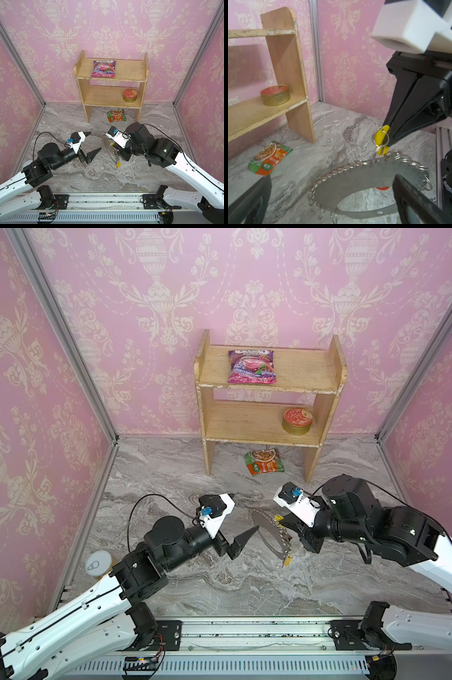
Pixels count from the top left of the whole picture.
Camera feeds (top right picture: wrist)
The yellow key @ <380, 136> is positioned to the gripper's right.
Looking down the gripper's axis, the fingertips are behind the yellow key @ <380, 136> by 5.3 cm.
